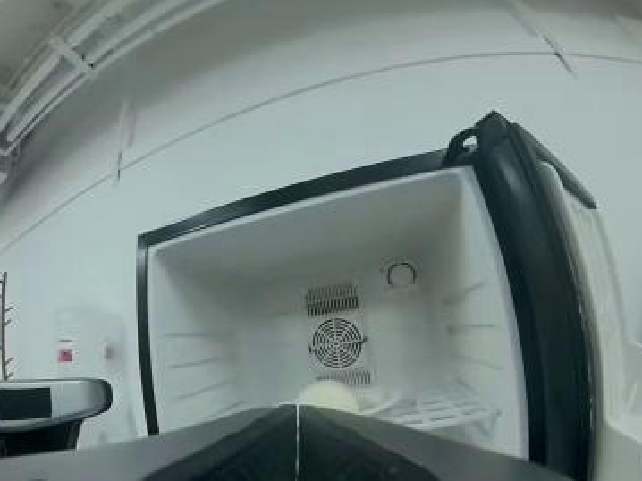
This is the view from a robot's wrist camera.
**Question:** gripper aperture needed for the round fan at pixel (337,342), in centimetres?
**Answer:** 8.0 cm

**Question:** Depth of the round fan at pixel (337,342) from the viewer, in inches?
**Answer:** 16.4 in

